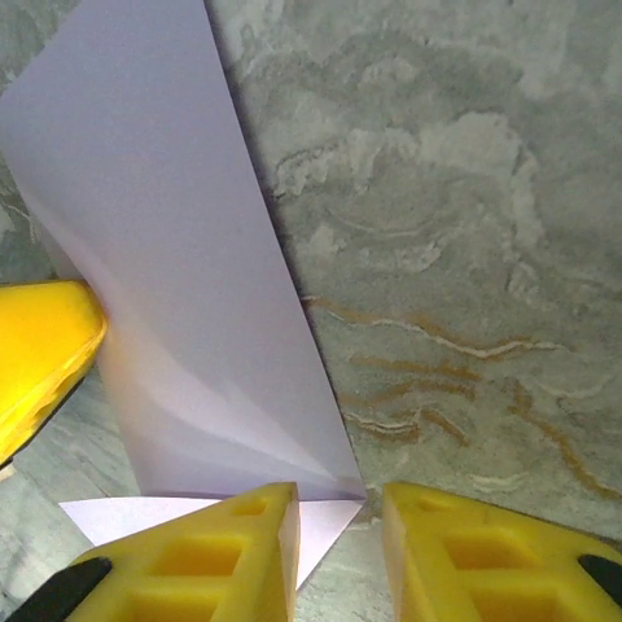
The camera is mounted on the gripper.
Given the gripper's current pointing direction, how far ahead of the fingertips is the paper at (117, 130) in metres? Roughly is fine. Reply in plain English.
0.04 m from the fingertips.
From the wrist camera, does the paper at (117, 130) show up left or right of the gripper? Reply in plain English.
For the paper at (117, 130), it's left.
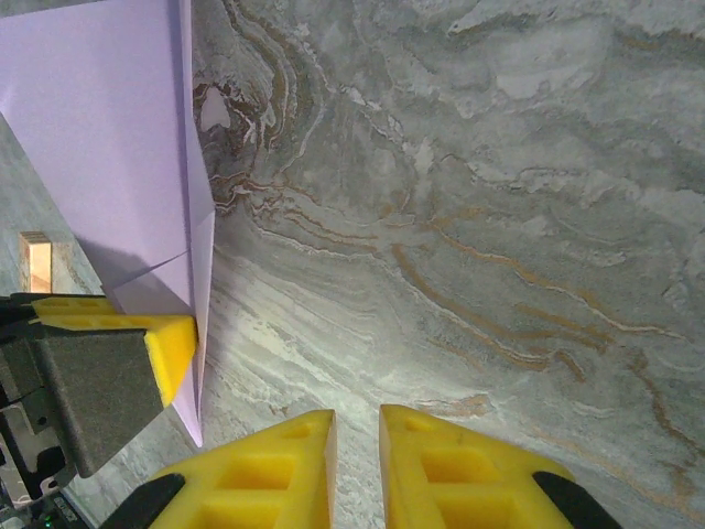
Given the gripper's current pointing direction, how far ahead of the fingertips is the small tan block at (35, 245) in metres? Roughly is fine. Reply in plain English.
0.24 m from the fingertips.
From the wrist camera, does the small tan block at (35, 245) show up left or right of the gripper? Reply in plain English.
For the small tan block at (35, 245), it's left.
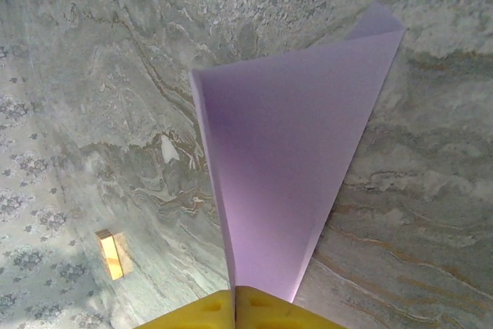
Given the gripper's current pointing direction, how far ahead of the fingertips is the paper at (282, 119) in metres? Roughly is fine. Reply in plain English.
0.03 m from the fingertips.
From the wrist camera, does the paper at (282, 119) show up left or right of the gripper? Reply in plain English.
For the paper at (282, 119), it's right.
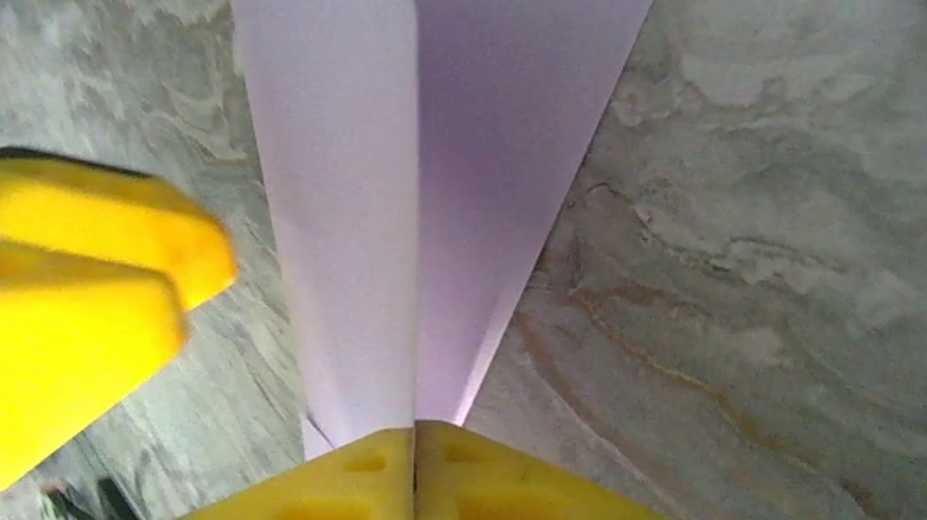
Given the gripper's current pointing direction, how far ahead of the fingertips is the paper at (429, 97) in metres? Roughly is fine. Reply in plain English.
0.05 m from the fingertips.
